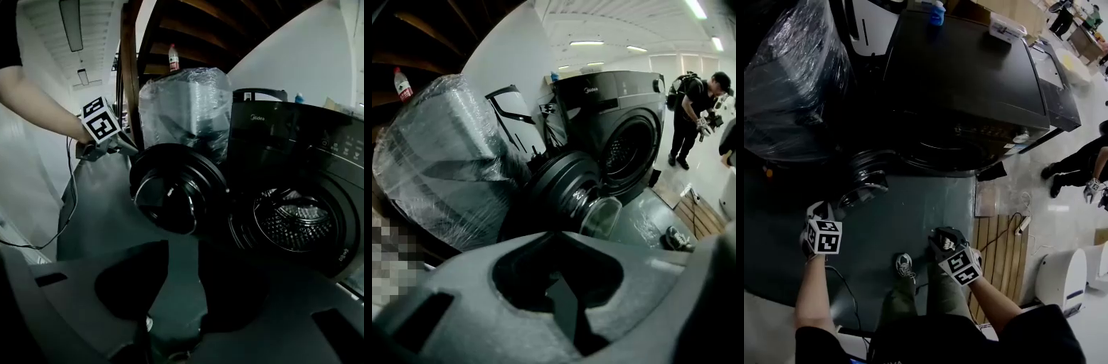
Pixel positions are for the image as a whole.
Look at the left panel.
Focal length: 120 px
the point at (206, 140) depth (centimeters) = 72.1
3D distance between the point at (103, 100) and the point at (144, 99) (centimeters) = 71.4
the point at (108, 83)/the point at (99, 146) closer to camera = point at (99, 146)
more remote of the point at (238, 240) and the point at (91, 120) = point at (238, 240)
camera range to the point at (144, 99) (centimeters) = 76.9
the point at (103, 100) distance from lens (centimeters) = 20.8
